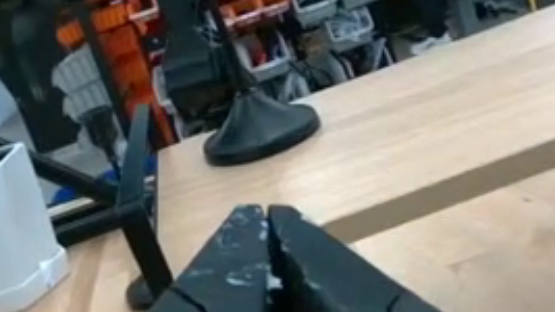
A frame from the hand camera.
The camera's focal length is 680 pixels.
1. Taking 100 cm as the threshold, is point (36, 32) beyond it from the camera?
No
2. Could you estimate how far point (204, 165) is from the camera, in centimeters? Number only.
38.7
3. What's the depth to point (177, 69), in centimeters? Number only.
72.7
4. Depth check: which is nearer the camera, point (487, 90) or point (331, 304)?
point (331, 304)
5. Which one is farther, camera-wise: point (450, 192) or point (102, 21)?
point (102, 21)
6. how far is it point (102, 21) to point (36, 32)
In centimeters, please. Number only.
242.1
